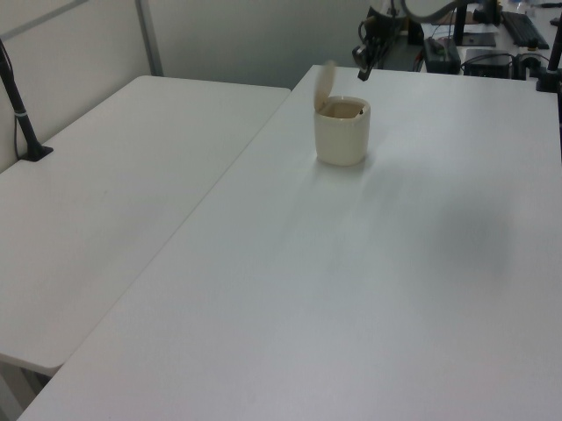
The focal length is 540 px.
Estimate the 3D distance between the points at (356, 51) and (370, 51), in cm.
3.4
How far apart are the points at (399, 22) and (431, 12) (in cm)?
17.1
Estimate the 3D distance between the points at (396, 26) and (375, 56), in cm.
8.6
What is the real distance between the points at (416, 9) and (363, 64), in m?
0.238
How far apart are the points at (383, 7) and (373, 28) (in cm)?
5.5
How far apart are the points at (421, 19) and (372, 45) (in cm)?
19.2
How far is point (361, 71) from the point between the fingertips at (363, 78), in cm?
2.8
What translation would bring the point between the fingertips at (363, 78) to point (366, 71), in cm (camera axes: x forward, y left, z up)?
-2.8, -0.4, 0.9
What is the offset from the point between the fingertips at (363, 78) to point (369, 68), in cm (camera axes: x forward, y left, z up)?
-3.8, -0.8, 1.3
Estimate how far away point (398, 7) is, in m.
1.073
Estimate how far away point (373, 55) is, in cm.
118.2
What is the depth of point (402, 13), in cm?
108.9
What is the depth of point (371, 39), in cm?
114.3
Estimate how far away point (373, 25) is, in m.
1.123
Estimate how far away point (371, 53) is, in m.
1.179
